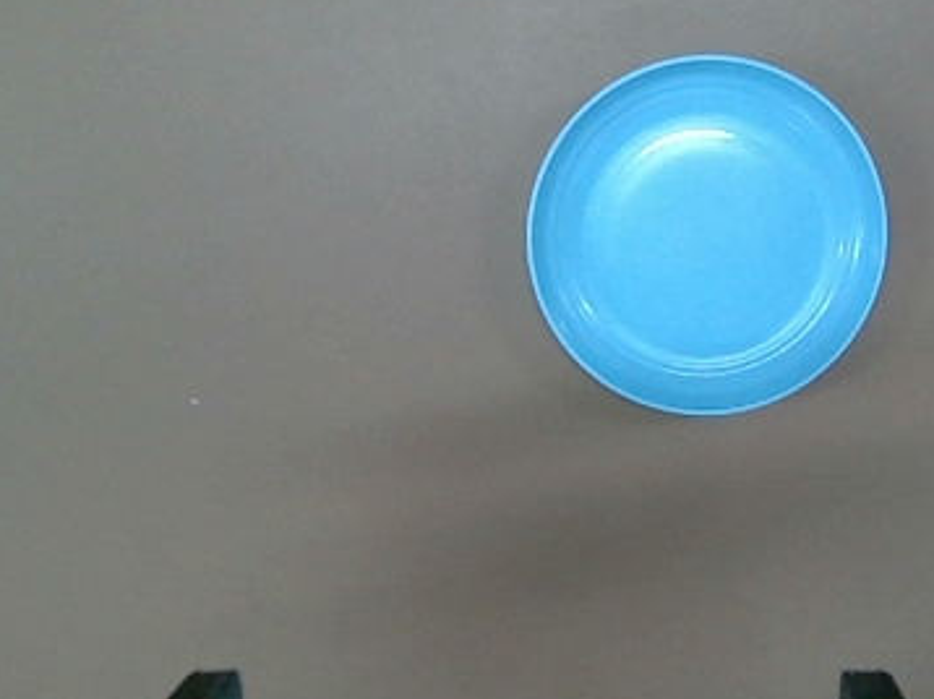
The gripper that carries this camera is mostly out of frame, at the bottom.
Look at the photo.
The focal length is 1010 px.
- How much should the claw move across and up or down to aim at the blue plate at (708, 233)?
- Right by 0.066 meters; up by 0.070 meters
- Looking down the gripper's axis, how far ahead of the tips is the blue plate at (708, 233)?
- 0.412 meters
